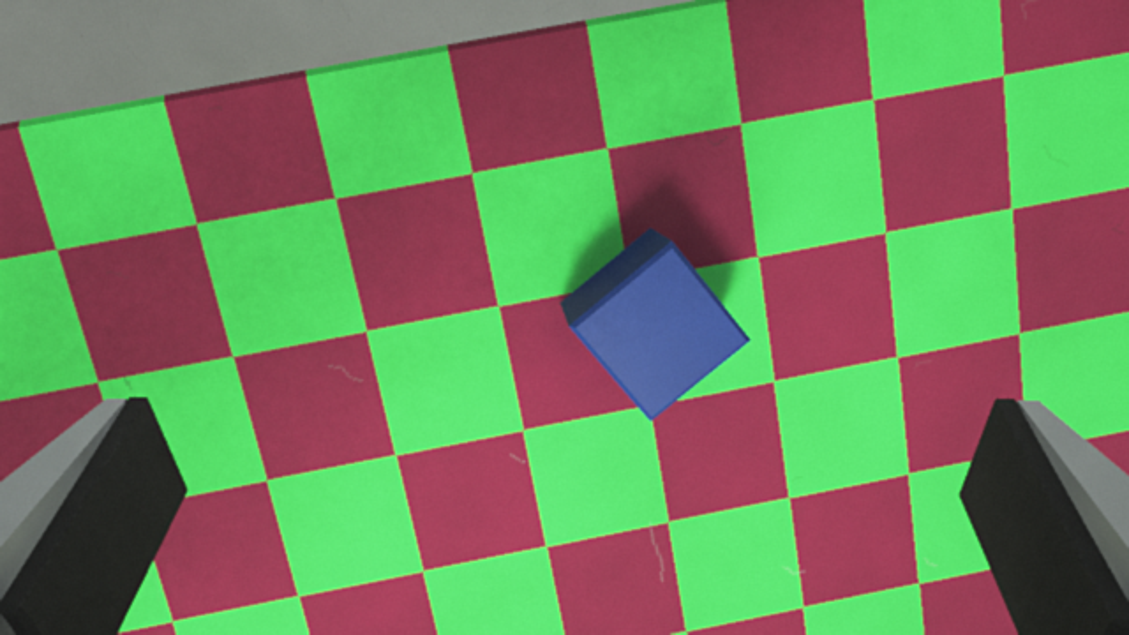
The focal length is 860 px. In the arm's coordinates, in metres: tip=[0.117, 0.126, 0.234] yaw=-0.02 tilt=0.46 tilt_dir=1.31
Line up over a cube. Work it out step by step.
Cube: pixel (653, 323)
Going straight down, the gripper lands at: (522, 248)
Offset right in the image ~ 0.032 m
Offset up in the image ~ -0.016 m
Image right, in the arm's axes = (cos(yaw), sin(yaw)) = (cos(-0.02), sin(-0.02)) = (1.000, -0.020)
Image up, in the arm's axes = (-sin(yaw), cos(yaw)) = (0.020, 1.000)
Move = offset right * image right + offset up * image up = 0.032 * (1.000, -0.020) + (-0.016) * (0.020, 1.000) = (0.032, -0.017) m
Goal = tip + move = (0.117, 0.126) + (0.032, -0.017) = (0.149, 0.109) m
Distance to move = sqrt(0.032**2 + (-0.017)**2) = 0.036 m
Lined up before the move (within 0.02 m)? 0.036 >= 0.02, so no
